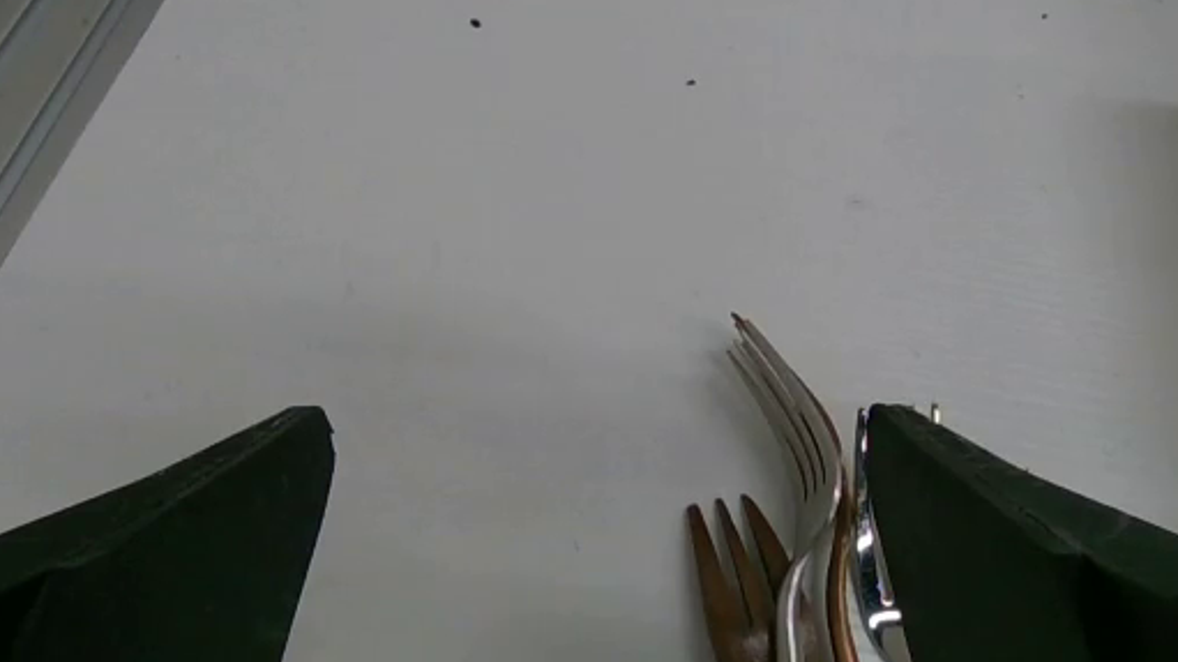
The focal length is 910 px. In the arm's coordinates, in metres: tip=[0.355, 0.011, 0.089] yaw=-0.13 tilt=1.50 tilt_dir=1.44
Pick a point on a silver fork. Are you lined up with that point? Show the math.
Silver fork: at (796, 418)
Where the gripper would land if lowered straight down: (592, 588)
Error right in the picture ≈ 0.052 m
Error up in the picture ≈ 0.042 m
Picture right, in the arm's axes = (cos(yaw), sin(yaw)) = (cos(-0.13), sin(-0.13)) = (0.992, -0.130)
Picture up, in the arm's axes = (-sin(yaw), cos(yaw)) = (0.130, 0.992)
Move = error right · picture right + error up · picture up = 0.052 · (0.992, -0.130) + 0.042 · (0.130, 0.992) = (0.057, 0.035) m
Goal = tip + move = (0.355, 0.011) + (0.057, 0.035) = (0.412, 0.046) m
Distance to move = √(0.057² + 0.035²) = 0.067 m
Lined up (within 0.02 m)? 0.067 ≥ 0.02, so no
